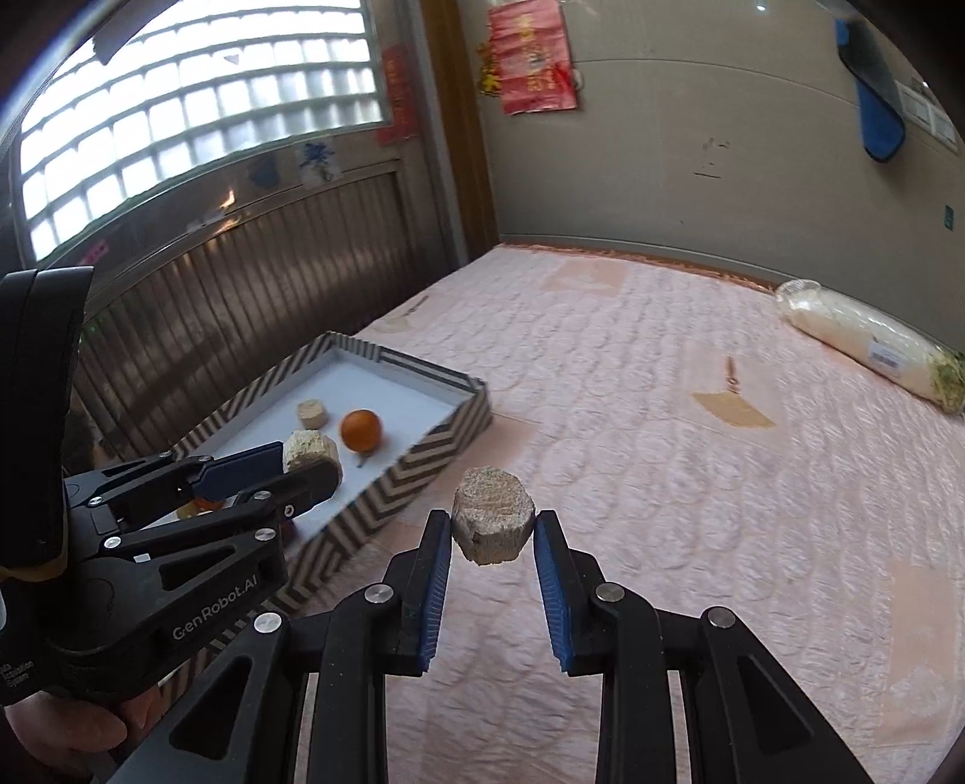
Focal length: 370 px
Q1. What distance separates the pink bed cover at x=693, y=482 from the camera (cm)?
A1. About 21.2 centimetres

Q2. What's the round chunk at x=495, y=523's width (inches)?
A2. About 1.1 inches

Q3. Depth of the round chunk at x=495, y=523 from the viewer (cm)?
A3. About 11.1 centimetres

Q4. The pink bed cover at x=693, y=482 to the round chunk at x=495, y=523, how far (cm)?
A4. About 16.6 centimetres

